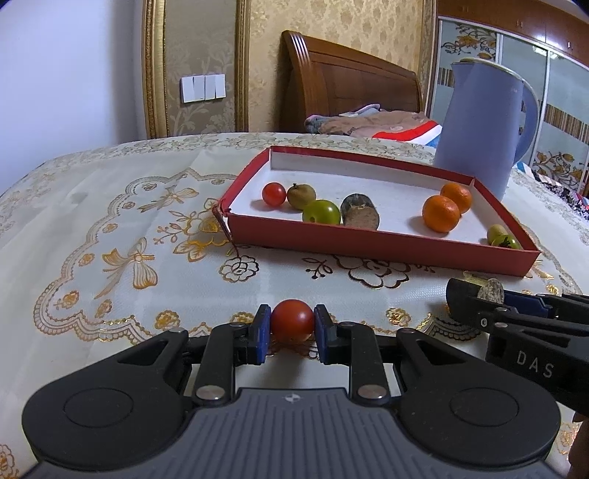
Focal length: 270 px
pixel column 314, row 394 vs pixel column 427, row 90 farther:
pixel column 427, row 90
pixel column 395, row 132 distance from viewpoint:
117.1 centimeters
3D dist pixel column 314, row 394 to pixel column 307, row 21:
149.7 centimeters
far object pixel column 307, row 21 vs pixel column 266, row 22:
pixel column 307, row 21
